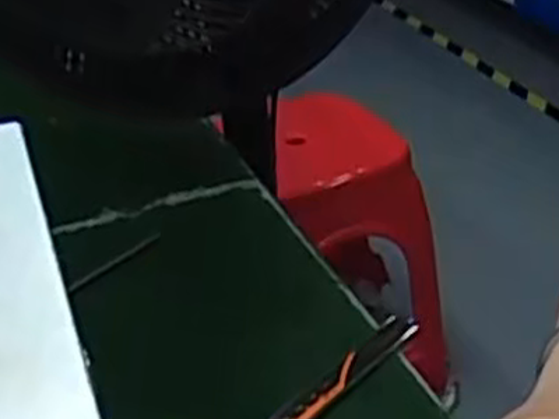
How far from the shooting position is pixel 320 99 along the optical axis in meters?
1.102

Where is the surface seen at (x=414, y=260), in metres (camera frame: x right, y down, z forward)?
(0.166, 0.063, 1.183)

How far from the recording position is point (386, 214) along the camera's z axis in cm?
111.9

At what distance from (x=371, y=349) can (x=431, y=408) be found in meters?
0.046

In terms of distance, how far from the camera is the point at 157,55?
57.3cm

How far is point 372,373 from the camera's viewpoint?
0.444 meters

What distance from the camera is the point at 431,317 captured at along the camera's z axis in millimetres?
1225

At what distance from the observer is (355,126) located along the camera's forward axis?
43.50 inches

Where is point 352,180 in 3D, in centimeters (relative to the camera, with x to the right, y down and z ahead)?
(8.1, -3.2, 106.6)

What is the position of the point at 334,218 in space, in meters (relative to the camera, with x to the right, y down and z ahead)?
(0.063, 0.010, 1.096)

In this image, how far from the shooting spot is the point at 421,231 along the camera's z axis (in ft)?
3.825

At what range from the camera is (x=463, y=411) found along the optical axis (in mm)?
1261

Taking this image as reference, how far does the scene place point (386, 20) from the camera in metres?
1.758
